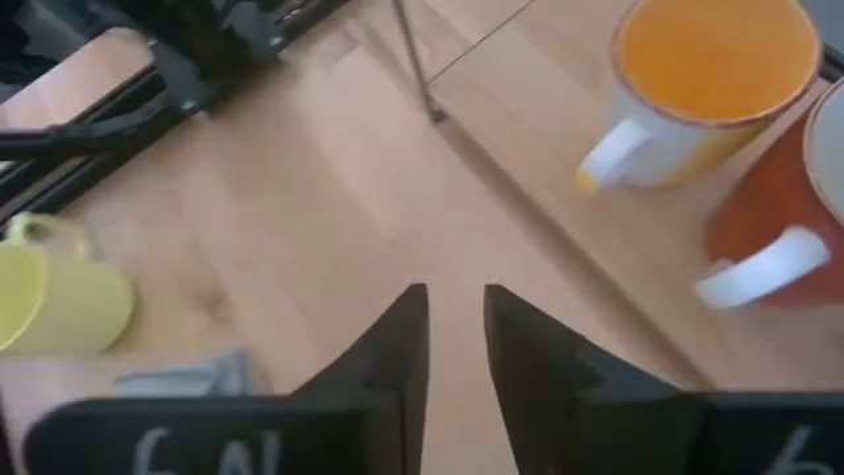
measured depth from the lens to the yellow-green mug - 32.2 cm
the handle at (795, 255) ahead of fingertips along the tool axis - 5.7 cm
